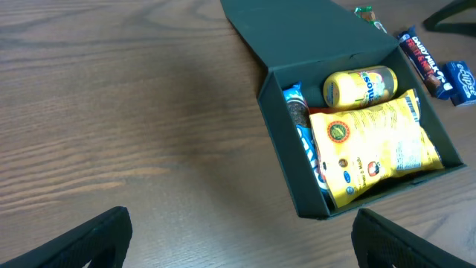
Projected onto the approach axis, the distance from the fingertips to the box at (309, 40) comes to 0.296 meters.
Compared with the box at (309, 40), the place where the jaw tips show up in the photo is lower.
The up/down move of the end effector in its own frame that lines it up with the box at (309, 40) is 0.042 meters up.
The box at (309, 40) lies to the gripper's right.
